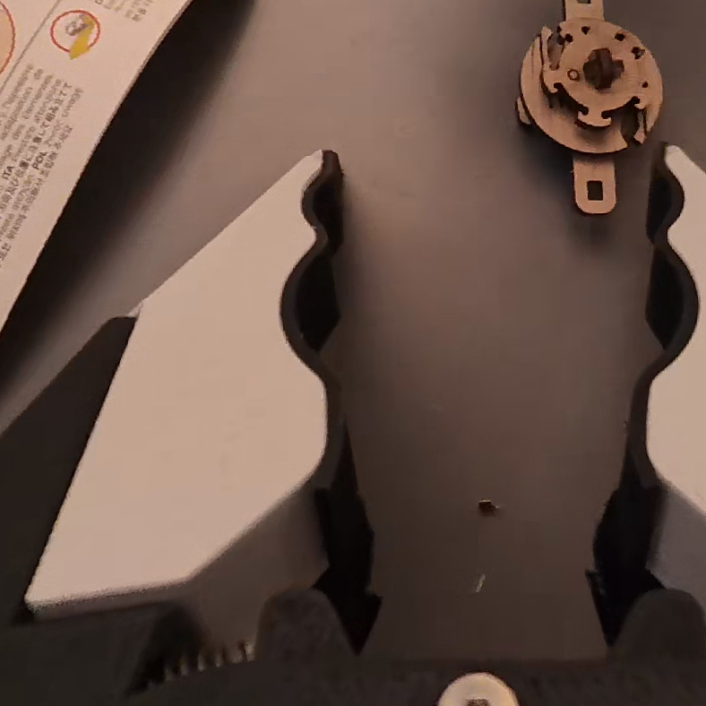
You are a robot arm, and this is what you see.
Measured from the camera, the point at x=377, y=647 sits behind the point at x=3, y=557 by 71 millimeters.
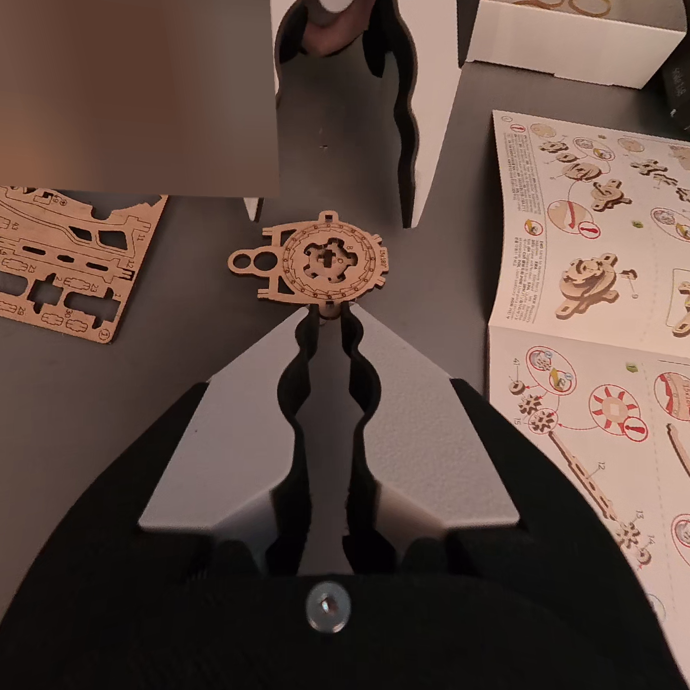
Measured from the camera, the point at x=483, y=147 sits behind the point at x=453, y=527 by 161 millimeters.
